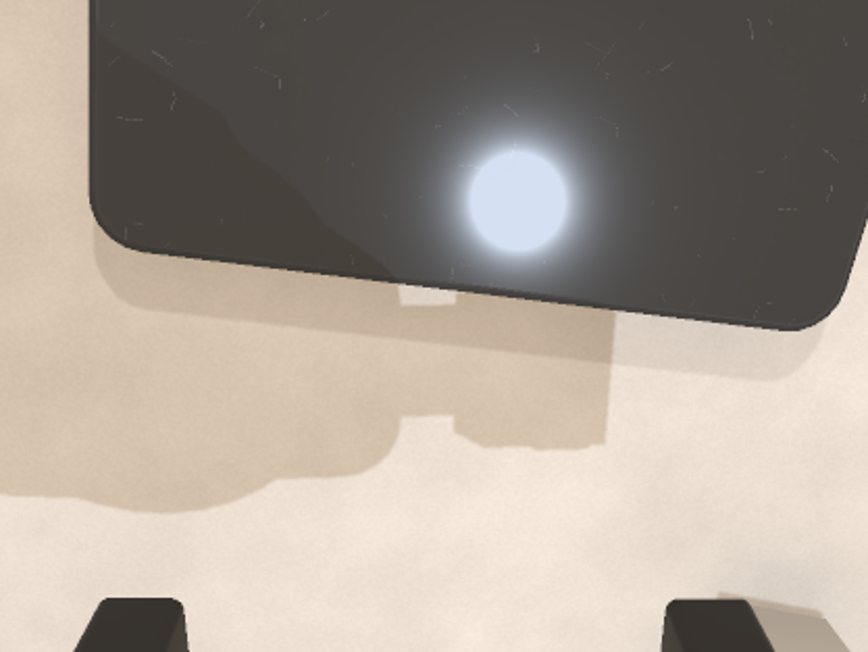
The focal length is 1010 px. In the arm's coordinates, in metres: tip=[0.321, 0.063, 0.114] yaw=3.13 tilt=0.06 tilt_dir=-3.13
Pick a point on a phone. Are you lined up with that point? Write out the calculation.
Phone: at (508, 123)
Going straight down, the gripper lands at: (407, 456)
Gap right in the image: about 0.017 m
Gap up in the image: about 0.068 m
Image right, in the arm's axes = (cos(yaw), sin(yaw)) = (cos(3.13), sin(3.13)) = (-1.000, 0.012)
Image up, in the arm's axes = (-sin(yaw), cos(yaw)) = (-0.012, -1.000)
Move = gap right * image right + gap up * image up = 0.017 * (-1.000, 0.012) + 0.068 * (-0.012, -1.000) = (-0.018, -0.068) m
Target = tip + move = (0.321, 0.063) + (-0.018, -0.068) = (0.303, -0.005) m
Distance to move = sqrt((-0.018)^2 + (-0.068)^2) = 0.070 m
Lined up (within 0.02 m)? 0.070 >= 0.02, so no
